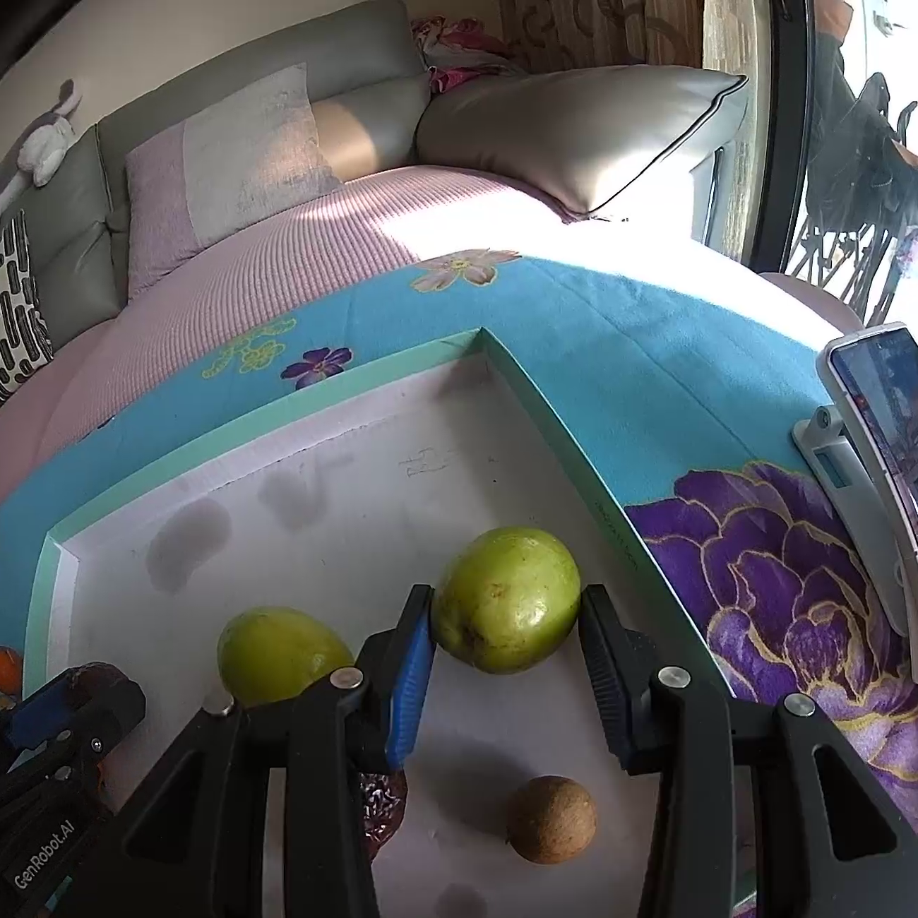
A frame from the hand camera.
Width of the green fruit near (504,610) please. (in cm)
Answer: 3.4
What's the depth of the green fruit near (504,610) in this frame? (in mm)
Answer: 99
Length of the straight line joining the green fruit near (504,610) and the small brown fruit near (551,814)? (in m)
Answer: 0.054
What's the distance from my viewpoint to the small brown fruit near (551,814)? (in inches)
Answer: 3.2
